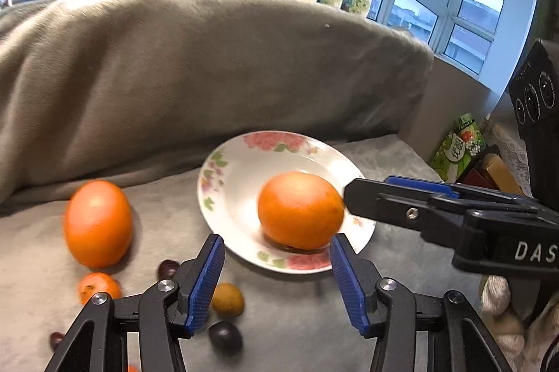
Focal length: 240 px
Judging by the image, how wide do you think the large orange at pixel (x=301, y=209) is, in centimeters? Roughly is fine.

approx. 6 centimeters

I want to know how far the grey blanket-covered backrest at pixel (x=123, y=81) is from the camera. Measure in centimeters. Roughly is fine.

approx. 16 centimeters

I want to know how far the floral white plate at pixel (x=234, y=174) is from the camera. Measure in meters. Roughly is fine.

approx. 0.25 meters

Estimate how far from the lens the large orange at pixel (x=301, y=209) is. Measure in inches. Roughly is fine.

approx. 6 inches

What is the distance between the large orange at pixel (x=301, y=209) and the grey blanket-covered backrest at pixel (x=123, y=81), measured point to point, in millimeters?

approx. 179 millimeters

